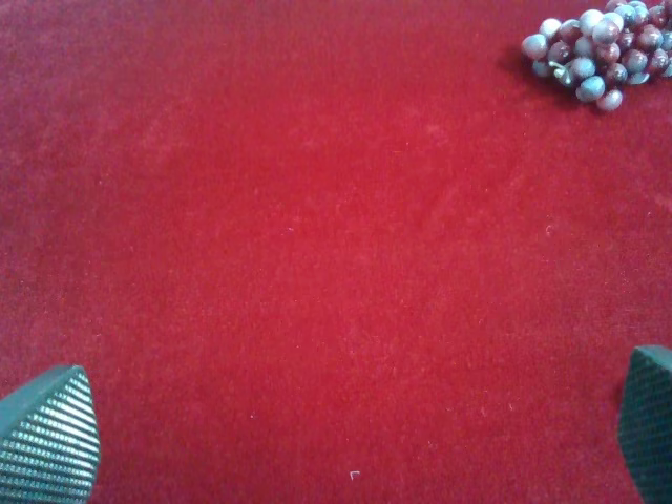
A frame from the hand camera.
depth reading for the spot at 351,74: 53.3 cm
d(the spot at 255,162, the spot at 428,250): 14.5 cm
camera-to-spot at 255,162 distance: 47.6 cm
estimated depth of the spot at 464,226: 45.0 cm
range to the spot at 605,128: 50.8 cm
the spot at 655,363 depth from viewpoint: 10.8 cm
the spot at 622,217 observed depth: 45.9 cm
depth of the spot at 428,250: 43.7 cm
